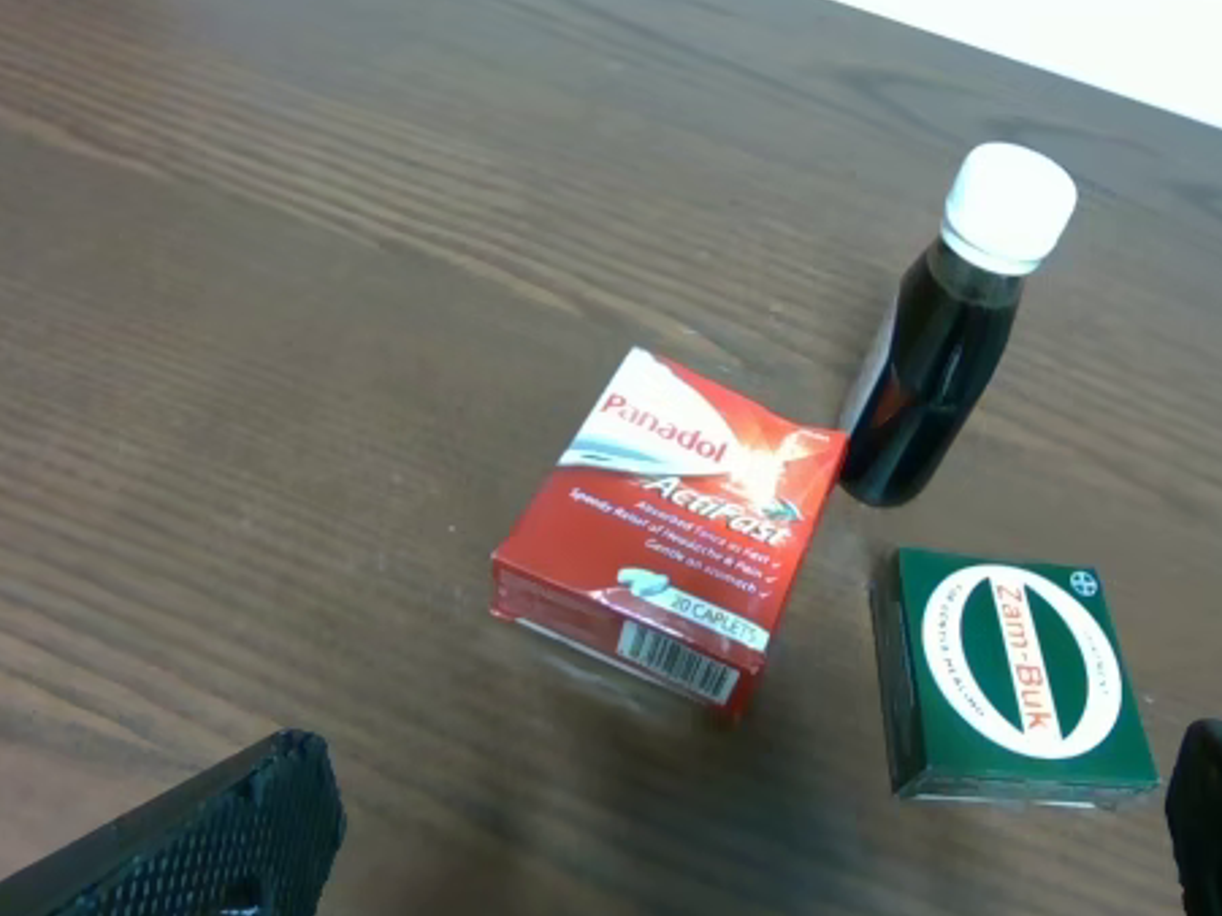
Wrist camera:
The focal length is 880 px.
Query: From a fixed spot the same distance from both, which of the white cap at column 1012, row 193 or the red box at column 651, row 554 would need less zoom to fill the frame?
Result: The red box
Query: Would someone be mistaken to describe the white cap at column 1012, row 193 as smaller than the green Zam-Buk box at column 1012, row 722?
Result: No
